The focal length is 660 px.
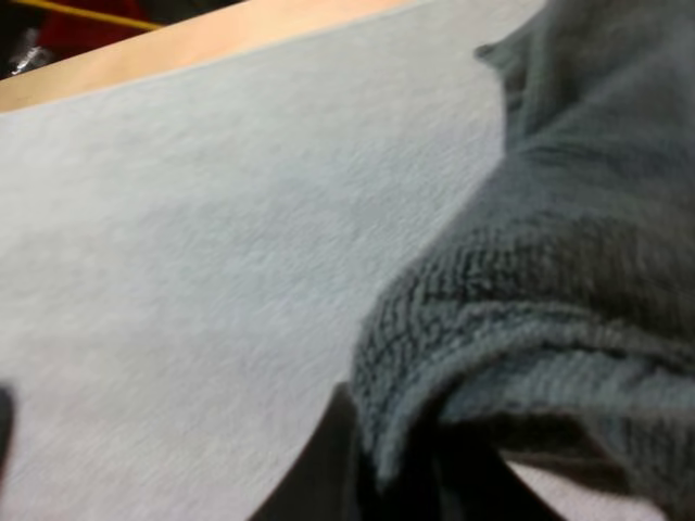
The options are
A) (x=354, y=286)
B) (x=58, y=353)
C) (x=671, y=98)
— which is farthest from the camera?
(x=58, y=353)

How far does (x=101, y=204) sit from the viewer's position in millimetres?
589

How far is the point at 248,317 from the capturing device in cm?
45.8

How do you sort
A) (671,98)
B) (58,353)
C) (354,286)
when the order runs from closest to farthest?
(671,98) → (354,286) → (58,353)

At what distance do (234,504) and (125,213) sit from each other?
0.902 feet

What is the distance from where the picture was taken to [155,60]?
616 mm

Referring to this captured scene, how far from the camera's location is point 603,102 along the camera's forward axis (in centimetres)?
32.9

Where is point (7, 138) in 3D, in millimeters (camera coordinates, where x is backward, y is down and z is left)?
(-717, -143, 375)

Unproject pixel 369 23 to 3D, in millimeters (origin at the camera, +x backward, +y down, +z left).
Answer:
(-482, -180, -10)

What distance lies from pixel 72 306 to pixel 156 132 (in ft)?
0.544

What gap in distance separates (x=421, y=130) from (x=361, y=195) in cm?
5.7

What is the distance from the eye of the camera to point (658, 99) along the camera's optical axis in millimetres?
313

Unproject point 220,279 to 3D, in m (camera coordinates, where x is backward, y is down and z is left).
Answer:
(-0.484, 0.006, 0.098)

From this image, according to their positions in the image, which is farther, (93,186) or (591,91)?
(93,186)

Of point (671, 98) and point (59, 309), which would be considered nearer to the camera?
point (671, 98)

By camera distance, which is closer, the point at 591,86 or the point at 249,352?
the point at 591,86

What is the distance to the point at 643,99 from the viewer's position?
317 millimetres

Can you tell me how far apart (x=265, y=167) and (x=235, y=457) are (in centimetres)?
20.9

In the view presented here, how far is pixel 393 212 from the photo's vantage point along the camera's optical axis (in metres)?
0.419

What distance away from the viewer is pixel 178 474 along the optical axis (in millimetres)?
448

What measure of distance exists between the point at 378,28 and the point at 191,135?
181mm

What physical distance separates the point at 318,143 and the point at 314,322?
5.24 inches

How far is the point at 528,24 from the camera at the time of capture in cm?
39.6
